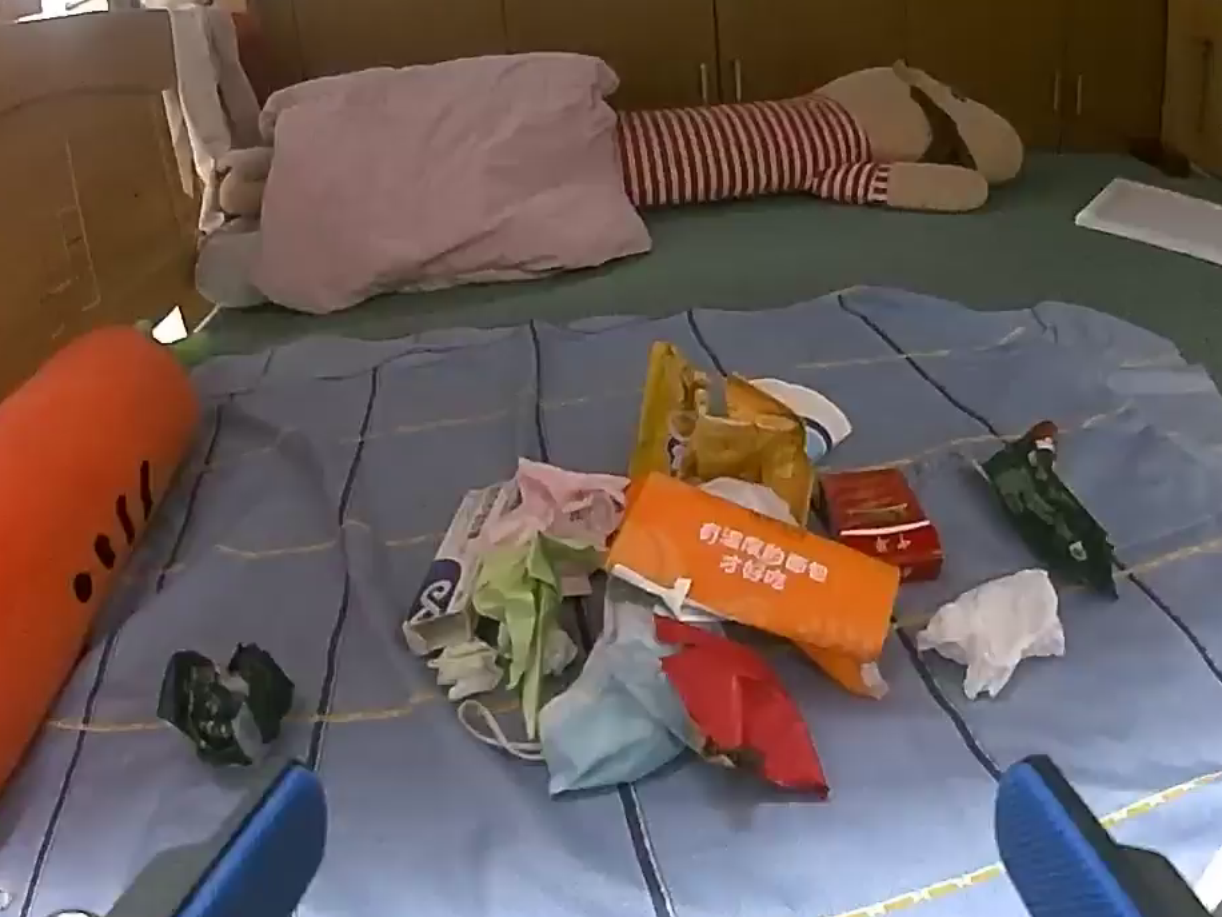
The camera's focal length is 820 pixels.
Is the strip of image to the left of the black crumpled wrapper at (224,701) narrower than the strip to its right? yes
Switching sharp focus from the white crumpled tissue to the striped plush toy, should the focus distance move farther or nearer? farther
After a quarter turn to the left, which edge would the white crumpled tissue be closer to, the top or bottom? top
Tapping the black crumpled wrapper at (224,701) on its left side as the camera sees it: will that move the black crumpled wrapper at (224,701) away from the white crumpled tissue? no
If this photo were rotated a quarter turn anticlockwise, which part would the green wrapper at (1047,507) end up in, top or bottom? top
